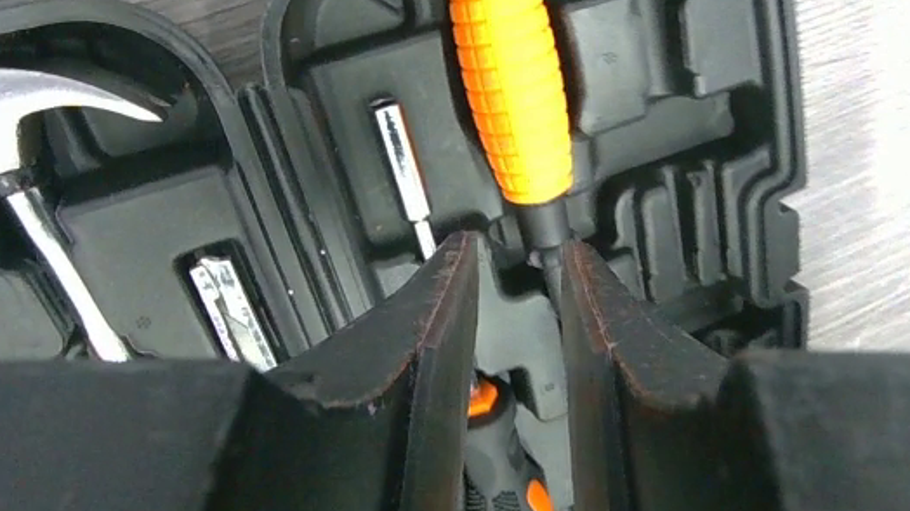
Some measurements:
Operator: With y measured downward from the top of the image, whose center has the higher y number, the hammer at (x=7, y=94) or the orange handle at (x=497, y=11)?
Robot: The hammer.
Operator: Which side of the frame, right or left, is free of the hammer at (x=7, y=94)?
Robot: Right.
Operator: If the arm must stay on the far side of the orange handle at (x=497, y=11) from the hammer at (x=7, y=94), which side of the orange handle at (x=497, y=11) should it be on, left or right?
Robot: Right.
